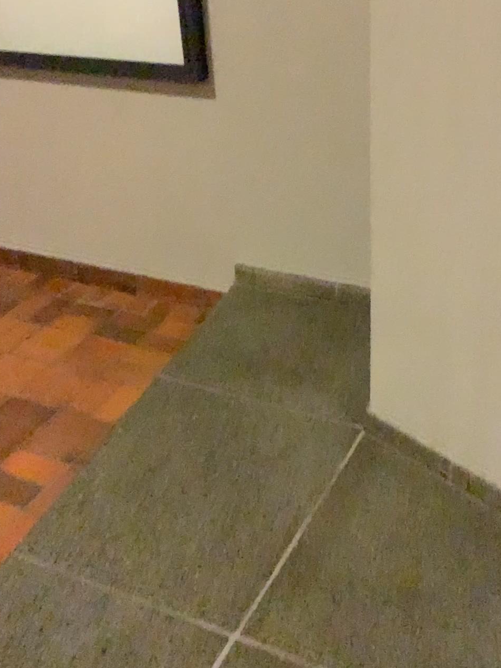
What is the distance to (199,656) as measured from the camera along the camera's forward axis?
1.67 meters

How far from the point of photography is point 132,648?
5.59 ft

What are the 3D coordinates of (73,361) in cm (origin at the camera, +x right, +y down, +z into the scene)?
(-61, 9, 294)

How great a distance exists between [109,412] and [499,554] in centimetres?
132

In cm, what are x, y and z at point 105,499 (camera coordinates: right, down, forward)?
(-36, 41, 209)

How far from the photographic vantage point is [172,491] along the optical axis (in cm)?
210

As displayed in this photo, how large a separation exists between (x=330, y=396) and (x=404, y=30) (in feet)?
3.55

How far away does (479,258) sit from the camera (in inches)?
68.4

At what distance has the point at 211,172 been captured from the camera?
2906 mm

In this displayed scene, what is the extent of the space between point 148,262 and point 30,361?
597 mm

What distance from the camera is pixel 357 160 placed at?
103 inches

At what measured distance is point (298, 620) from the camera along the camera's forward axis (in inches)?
68.2

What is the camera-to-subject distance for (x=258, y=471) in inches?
84.4

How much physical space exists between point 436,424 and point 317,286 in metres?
0.96

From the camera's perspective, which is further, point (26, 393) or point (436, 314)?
point (26, 393)

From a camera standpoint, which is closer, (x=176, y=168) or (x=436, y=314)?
(x=436, y=314)

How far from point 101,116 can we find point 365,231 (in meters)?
1.05

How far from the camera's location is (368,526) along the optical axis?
1.95 meters

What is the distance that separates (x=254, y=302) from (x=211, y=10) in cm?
95

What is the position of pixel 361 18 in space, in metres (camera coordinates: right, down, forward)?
(0.32, -0.90, 2.36)
